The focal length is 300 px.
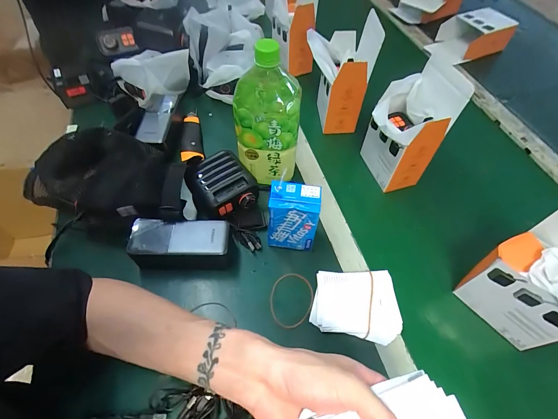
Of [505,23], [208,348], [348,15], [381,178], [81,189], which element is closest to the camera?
[208,348]

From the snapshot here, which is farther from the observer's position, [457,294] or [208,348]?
[457,294]

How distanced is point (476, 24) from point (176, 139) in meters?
0.69

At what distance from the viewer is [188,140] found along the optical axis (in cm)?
52.4

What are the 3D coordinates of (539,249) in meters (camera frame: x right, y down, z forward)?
(0.288, 0.044, 0.326)

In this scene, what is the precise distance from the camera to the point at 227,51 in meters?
0.59

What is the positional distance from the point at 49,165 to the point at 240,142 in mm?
275

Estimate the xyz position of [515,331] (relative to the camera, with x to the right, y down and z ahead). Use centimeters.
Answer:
(28.9, 14.9, 36.2)

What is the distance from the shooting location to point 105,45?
557 mm

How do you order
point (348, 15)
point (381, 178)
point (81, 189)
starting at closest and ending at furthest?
point (81, 189)
point (381, 178)
point (348, 15)

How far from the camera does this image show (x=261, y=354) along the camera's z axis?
0.773 ft

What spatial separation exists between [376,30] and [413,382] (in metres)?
0.56

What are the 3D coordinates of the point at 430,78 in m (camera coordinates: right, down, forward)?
(0.215, -0.186, 0.419)

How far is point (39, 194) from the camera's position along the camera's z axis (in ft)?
1.41

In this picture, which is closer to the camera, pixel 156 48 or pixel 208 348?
pixel 208 348

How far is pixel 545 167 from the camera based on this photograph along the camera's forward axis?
532mm

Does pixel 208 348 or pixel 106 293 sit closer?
pixel 208 348

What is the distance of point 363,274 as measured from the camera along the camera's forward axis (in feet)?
1.33

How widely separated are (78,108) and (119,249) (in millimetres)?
298

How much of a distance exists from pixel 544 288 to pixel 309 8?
0.55 meters

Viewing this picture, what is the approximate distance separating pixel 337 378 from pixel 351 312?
179mm

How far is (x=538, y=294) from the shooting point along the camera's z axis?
31.1 cm

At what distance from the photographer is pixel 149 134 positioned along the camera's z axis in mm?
479
